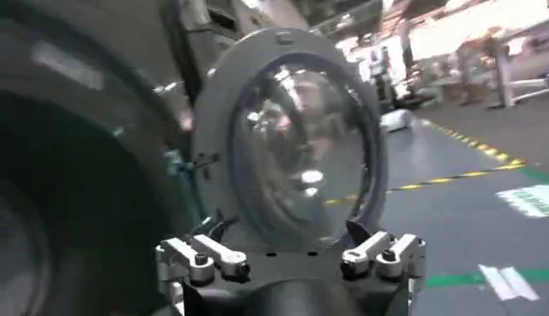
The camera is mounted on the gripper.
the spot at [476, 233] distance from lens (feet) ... 3.6
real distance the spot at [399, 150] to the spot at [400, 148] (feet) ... 0.3
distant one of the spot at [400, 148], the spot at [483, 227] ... spot at [400, 148]
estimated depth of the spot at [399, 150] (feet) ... 10.2
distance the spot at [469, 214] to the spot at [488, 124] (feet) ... 7.4
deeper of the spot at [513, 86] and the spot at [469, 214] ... spot at [513, 86]
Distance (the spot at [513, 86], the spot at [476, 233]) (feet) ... 10.7
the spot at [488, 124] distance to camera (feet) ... 9.6
